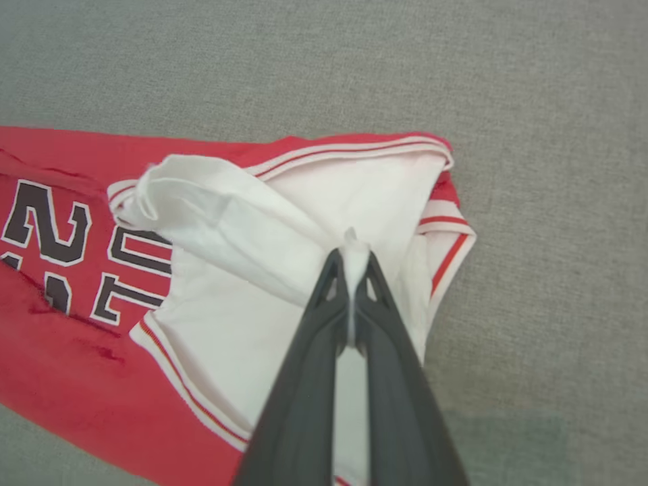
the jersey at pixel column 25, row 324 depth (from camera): 20.2 cm.
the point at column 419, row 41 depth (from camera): 19.5 cm.
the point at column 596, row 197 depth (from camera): 14.7 cm.
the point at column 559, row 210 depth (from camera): 14.9 cm.
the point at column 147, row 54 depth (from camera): 24.5 cm.
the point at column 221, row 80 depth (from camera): 22.0 cm.
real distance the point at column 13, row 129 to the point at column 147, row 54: 11.0 cm.
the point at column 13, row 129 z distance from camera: 24.6 cm.
